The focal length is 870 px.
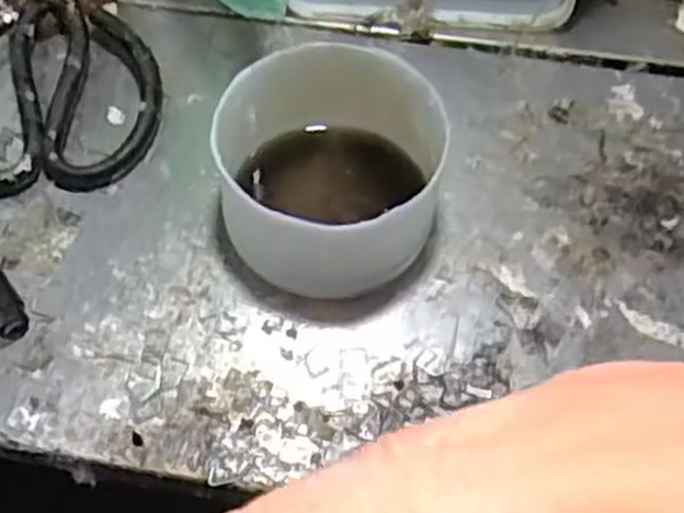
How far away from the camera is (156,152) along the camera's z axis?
0.405 metres

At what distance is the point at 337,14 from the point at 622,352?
0.222 meters

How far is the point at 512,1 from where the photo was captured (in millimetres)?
479

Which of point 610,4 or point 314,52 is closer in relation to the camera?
point 314,52

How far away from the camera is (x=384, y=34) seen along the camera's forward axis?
1.486ft

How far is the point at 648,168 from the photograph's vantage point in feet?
1.347

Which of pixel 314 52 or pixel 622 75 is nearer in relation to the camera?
pixel 314 52

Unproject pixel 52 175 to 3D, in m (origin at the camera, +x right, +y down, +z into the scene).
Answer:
(-0.132, -0.037, 0.391)

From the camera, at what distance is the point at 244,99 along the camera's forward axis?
355 mm

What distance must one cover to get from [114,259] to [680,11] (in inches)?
12.45

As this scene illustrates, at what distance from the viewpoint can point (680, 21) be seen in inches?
18.14

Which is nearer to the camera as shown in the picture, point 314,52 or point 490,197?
point 314,52

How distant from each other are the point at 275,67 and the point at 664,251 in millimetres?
187

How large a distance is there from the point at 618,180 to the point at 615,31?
0.097 m

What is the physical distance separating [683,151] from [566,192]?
62mm

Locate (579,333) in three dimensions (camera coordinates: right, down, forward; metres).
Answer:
(0.098, 0.032, 0.367)

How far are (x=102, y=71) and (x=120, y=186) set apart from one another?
71 millimetres

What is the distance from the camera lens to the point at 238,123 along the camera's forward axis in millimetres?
358

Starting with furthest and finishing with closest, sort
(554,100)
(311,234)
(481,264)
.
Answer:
(554,100), (481,264), (311,234)

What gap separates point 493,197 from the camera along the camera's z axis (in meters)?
0.399

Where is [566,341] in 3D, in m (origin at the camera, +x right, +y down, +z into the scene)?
(0.092, 0.035, 0.365)

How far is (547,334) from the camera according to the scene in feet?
1.200

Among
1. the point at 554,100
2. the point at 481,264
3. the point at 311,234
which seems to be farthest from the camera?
the point at 554,100
